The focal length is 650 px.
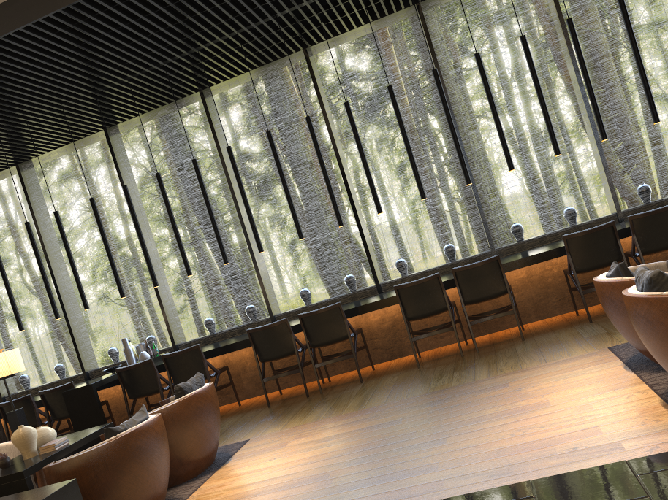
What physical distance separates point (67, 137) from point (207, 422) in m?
5.71

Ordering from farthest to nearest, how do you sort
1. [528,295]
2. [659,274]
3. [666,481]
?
[528,295] > [659,274] > [666,481]

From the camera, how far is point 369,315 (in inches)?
280

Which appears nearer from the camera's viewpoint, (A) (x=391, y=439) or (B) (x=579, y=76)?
(A) (x=391, y=439)

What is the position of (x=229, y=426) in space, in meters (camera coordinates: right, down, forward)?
(-1.00, 1.70, 6.14)

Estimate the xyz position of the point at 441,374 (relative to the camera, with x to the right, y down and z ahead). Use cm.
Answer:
(93, 108, 556)

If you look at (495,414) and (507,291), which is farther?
(507,291)

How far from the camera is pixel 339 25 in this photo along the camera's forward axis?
8256 millimetres

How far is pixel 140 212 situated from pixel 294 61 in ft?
9.85

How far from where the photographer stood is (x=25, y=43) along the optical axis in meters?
6.04

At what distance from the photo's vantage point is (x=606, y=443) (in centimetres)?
297

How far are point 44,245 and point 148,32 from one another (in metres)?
4.07

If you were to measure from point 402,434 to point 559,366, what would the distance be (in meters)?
1.33

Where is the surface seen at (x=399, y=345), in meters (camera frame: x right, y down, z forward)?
(0.72, 1.05, 7.06)

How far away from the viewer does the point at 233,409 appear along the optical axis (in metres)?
7.08

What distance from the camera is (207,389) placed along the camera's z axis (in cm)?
474

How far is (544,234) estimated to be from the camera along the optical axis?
790 cm

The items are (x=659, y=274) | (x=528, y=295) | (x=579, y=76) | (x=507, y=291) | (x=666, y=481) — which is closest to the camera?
(x=666, y=481)

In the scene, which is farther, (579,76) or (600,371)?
(579,76)

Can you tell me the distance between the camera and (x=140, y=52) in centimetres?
693

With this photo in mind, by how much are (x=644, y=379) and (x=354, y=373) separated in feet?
12.0

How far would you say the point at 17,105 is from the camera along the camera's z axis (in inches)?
289

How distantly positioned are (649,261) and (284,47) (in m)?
5.03
